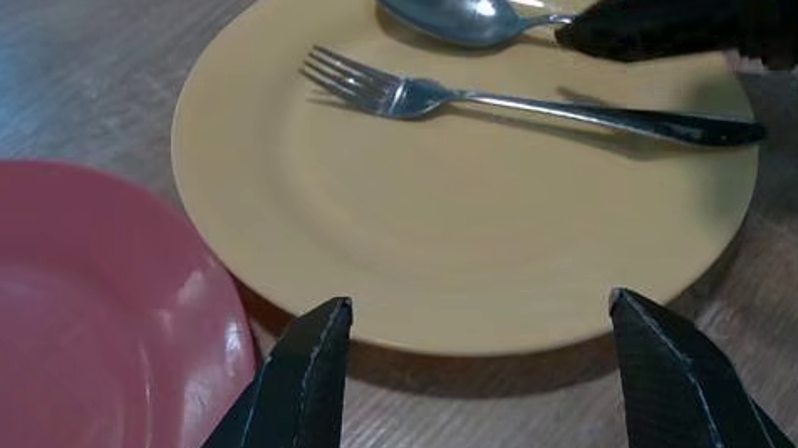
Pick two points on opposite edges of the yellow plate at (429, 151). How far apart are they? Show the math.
Actual size ≈ 21.3 cm
Edges: (173, 151), (755, 151)
Apparent size = 755 - 173 = 582 px
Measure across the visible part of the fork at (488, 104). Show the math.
Actual size ≈ 17.3 cm
Edges: (302, 72), (723, 145)
Apparent size = sqrt((723 - 302)^2 + (145 - 72)^2) = 427 px
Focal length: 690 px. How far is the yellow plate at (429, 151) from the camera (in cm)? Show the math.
Depth = focal length * actual size / apparent size = 690 * 21.3 / 582 = 25.3 cm
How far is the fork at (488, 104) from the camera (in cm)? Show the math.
Depth = focal length * actual size / apparent size = 690 * 17.3 / 427 = 28.0 cm
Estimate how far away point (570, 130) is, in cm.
27.7
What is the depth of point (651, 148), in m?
0.26
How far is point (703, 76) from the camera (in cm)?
27.8
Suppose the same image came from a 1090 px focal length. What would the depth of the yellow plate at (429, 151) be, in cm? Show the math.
Depth = focal length * actual size / apparent size = 1090 * 21.3 / 582 = 39.9 cm
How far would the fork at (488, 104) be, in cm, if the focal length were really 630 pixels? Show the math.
Depth = focal length * actual size / apparent size = 630 * 17.3 / 427 = 25.5 cm
